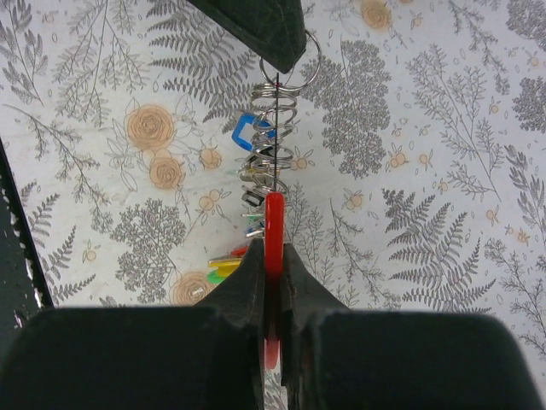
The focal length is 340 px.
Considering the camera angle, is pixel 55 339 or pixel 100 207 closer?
pixel 55 339

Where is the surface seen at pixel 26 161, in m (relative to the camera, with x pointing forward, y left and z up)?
(0.266, 0.202, 0.038)

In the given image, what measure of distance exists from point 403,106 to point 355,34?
0.082 meters

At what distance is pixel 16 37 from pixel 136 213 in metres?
0.173

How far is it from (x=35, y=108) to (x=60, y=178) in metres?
0.060

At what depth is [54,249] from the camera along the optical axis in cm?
26.6

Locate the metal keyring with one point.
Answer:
[318, 64]

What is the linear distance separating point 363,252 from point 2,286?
0.976 feet

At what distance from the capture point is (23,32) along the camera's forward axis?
27.1 cm

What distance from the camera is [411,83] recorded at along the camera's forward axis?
12.64 inches

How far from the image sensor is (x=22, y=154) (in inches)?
10.47

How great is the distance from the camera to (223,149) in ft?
0.953

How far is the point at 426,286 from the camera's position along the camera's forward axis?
0.312 m

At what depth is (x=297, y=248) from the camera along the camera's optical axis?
295mm

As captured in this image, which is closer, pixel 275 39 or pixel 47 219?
pixel 275 39

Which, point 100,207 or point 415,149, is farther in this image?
point 415,149

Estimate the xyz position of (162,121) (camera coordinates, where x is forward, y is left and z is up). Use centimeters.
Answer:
(28.4, 9.7, 7.4)

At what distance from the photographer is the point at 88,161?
0.897ft

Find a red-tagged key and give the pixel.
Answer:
(273,224)
